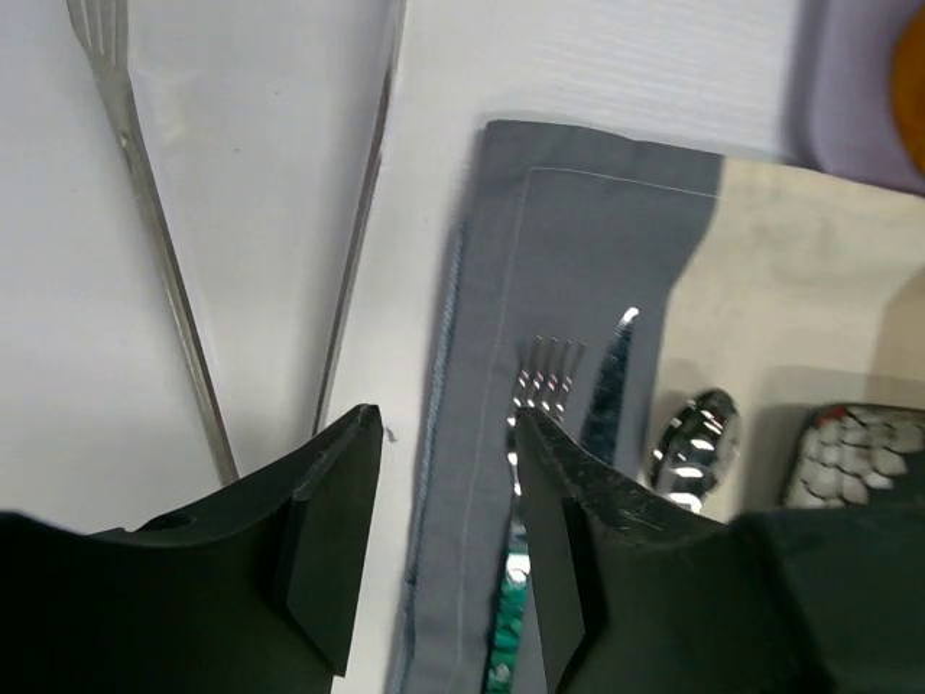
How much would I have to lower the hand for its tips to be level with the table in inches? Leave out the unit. 3.9
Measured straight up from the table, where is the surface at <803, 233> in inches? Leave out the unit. 0.6
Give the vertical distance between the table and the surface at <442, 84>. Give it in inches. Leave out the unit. 0.0
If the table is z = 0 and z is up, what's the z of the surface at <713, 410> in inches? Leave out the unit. 0.8
